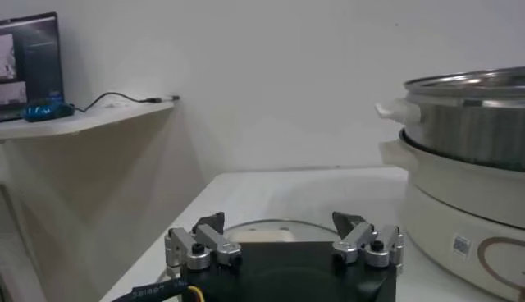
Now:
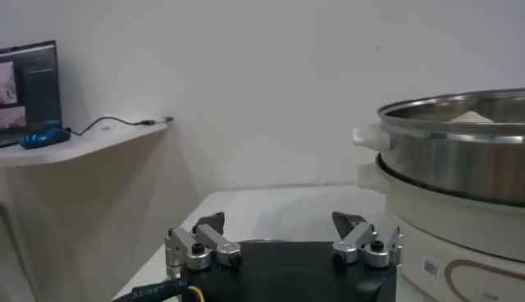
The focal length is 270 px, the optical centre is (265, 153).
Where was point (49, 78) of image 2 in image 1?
[50, 52]
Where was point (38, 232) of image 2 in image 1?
[40, 212]
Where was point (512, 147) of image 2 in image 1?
out of view
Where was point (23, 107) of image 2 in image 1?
[23, 83]
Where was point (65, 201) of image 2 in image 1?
[67, 181]
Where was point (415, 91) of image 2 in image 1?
[433, 72]
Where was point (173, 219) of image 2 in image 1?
[178, 201]
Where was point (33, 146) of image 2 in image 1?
[36, 119]
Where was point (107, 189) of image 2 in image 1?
[111, 169]
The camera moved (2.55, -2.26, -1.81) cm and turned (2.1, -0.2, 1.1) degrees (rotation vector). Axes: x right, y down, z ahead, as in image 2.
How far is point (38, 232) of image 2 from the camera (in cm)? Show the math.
Match in image 1: (40, 212)
Lens distortion: small
Corrected for the turn = (40, 212) rotated by (-2.1, 0.2, -1.1) degrees = (41, 227)
Shift in y = 227 - 232 = -5 px, too small to triangulate
Depth ≈ 91.3 cm
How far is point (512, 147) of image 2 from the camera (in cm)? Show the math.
Match in image 1: out of view, so can't triangulate
Depth ≈ 21.5 cm
